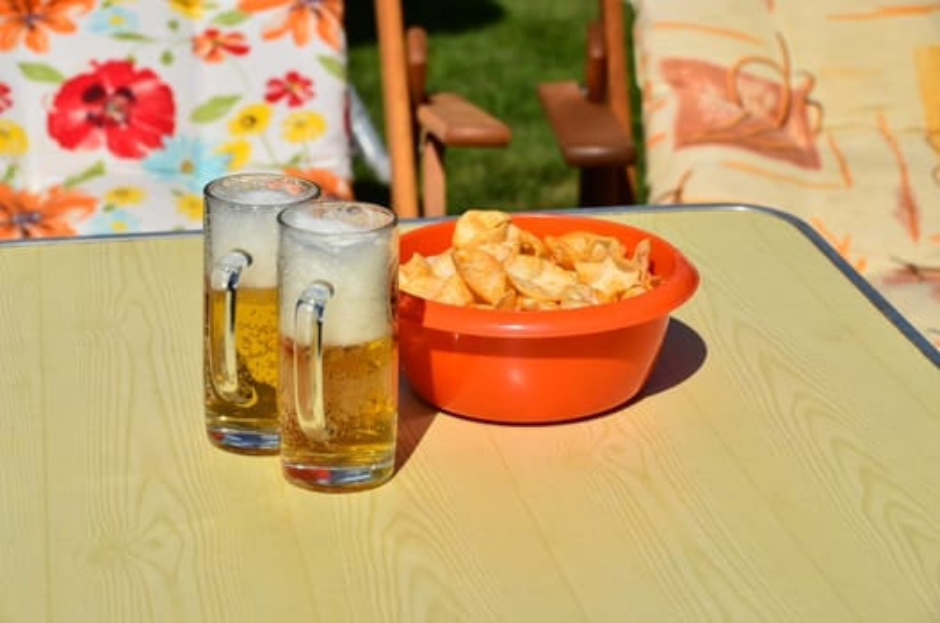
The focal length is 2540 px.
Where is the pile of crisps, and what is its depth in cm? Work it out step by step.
Location: (526, 267)
Endpoints: (401, 266), (648, 269)
Size in the image = sqrt((648 - 401)**2 + (269 - 266)**2) = 247 px
Real size ~ 15.4 cm
Depth = focal length * real size / size in the image = 2540 * 15.4 / 247 = 158.4 cm
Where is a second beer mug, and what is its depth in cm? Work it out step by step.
Location: (339, 344)
Endpoints: (339, 202), (339, 486)
Size in the image = 486 - 202 = 284 px
Real size ~ 16.1 cm
Depth = focal length * real size / size in the image = 2540 * 16.1 / 284 = 144.0 cm
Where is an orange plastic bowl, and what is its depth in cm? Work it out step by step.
Location: (538, 339)
Endpoints: (403, 360), (695, 289)
Size in the image = sqrt((695 - 403)**2 + (360 - 289)**2) = 301 px
Real size ~ 18.3 cm
Depth = focal length * real size / size in the image = 2540 * 18.3 / 301 = 154.4 cm
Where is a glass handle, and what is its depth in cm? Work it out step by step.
Location: (310, 358)
Endpoints: (308, 436), (314, 282)
Size in the image = sqrt((314 - 308)**2 + (436 - 282)**2) = 154 px
Real size ~ 8.7 cm
Depth = focal length * real size / size in the image = 2540 * 8.7 / 154 = 143.5 cm
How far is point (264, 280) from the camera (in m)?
1.49
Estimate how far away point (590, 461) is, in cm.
152.8
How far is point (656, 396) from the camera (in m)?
1.62
